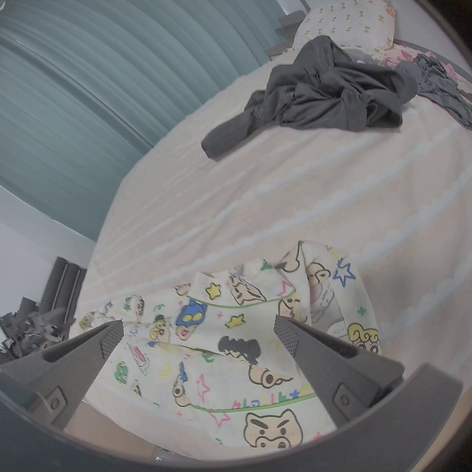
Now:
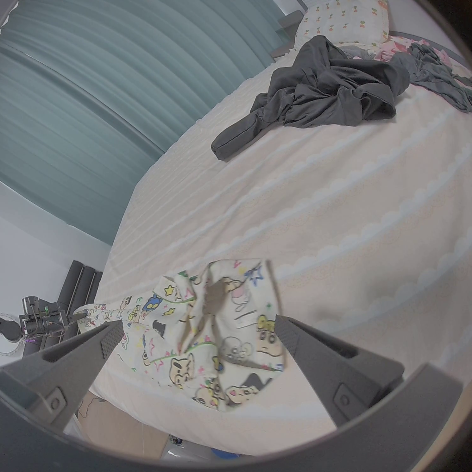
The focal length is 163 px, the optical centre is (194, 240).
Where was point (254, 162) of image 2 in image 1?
[248, 163]
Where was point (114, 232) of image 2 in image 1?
[98, 228]
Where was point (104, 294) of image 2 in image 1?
[87, 297]
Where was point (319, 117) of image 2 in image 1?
[319, 120]
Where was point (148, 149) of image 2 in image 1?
[136, 143]
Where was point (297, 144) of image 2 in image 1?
[295, 147]
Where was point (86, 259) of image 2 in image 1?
[70, 255]
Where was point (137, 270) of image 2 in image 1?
[121, 273]
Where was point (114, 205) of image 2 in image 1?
[99, 200]
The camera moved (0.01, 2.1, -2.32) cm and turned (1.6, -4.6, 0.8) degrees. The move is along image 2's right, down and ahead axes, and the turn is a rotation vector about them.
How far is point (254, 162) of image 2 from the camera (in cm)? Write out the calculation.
Match in image 1: (248, 163)
Lens distortion: too large to triangulate
Estimated depth: about 32.3 cm
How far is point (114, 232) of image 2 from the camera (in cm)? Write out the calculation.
Match in image 1: (98, 228)
Lens distortion: too large to triangulate
Estimated depth: about 223.1 cm
